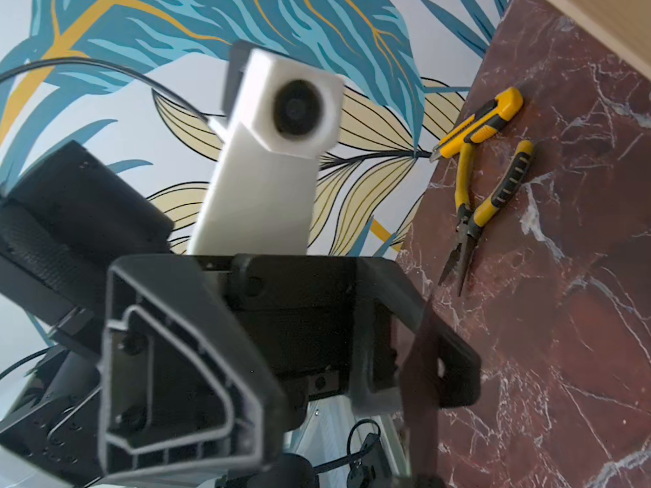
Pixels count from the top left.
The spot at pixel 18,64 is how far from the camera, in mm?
532
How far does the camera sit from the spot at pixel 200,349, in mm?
124
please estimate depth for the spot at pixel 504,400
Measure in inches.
12.1
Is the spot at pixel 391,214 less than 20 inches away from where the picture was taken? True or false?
False
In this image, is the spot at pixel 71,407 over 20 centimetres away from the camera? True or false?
True
